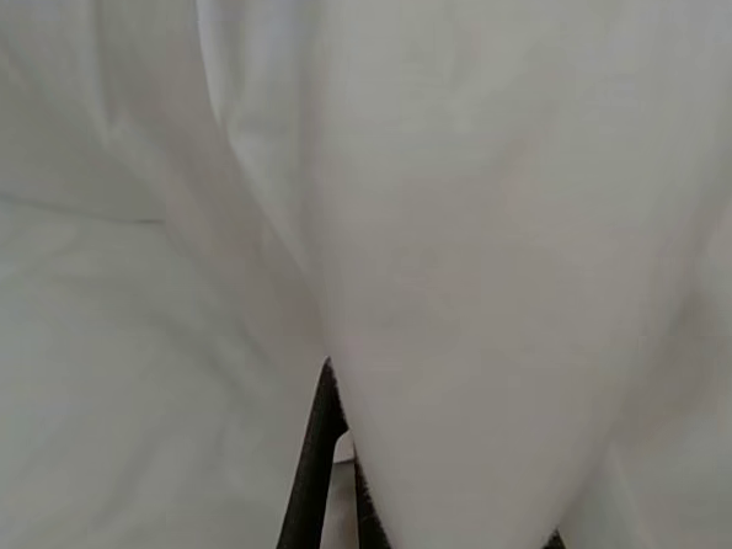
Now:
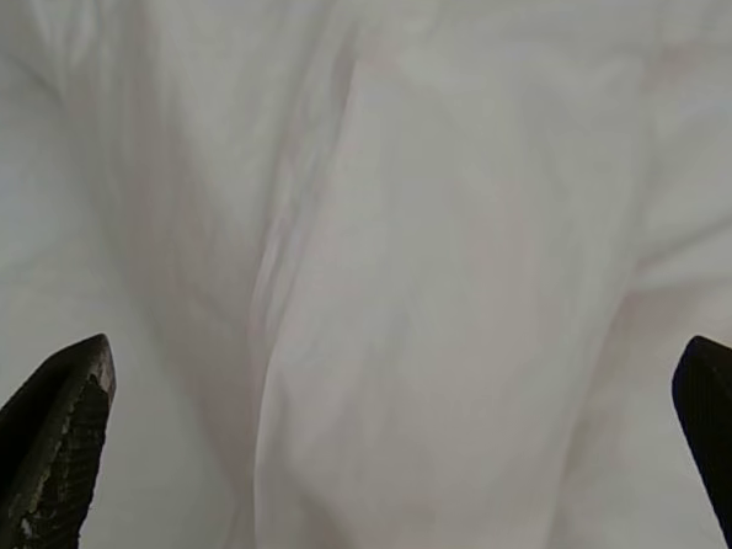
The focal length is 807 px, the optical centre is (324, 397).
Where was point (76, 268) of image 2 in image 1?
out of view
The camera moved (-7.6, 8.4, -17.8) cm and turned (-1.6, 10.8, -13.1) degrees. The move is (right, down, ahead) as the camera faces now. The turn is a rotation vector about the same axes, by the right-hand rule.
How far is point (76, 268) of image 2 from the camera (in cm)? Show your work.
Match in image 1: out of view, so can't triangulate
Depth ~ 45.4 cm
